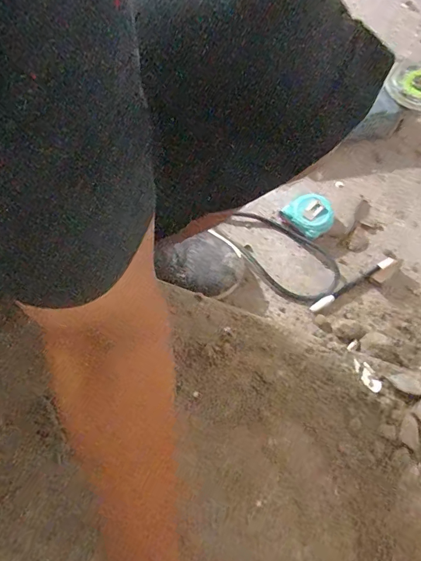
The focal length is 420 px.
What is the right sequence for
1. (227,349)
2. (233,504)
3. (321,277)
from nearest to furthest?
(233,504), (227,349), (321,277)

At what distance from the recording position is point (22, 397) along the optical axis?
45.5 cm

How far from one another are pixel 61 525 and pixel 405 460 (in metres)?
0.367

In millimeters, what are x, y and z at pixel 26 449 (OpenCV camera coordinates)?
(-195, 179, 450)

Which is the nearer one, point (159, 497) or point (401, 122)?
point (159, 497)

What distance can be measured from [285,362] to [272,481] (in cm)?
12.6

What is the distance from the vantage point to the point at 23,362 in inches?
17.85

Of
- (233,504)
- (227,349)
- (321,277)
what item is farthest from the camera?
(321,277)

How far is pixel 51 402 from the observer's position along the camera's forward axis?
1.508ft

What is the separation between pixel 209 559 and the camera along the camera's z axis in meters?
0.425

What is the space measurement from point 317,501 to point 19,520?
0.308m

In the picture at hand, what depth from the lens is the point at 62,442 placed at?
45.7 centimetres

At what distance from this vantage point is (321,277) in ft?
2.014

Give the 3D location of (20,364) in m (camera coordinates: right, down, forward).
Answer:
(-0.203, 0.090, 0.452)

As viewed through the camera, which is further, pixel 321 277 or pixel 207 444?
pixel 321 277

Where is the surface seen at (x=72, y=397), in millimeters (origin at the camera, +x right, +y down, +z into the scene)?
(-151, 128, 462)

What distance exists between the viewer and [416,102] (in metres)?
0.645

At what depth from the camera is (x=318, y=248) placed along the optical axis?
0.621 metres

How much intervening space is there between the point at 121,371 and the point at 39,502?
0.154 m

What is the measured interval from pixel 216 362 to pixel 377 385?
0.607ft

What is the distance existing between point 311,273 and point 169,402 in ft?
0.930

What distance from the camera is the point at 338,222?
2.104 ft
